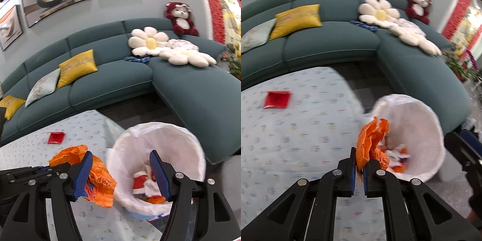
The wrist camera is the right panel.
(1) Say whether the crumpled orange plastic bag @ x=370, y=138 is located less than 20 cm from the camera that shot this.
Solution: Yes
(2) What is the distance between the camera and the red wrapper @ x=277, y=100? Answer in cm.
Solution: 25.2
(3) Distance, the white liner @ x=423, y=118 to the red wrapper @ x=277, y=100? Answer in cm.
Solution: 46.0
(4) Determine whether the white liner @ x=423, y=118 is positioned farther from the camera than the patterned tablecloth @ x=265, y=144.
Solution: Yes
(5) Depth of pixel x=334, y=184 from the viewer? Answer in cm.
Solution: 6.7
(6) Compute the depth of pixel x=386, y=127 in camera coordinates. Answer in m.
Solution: 0.122
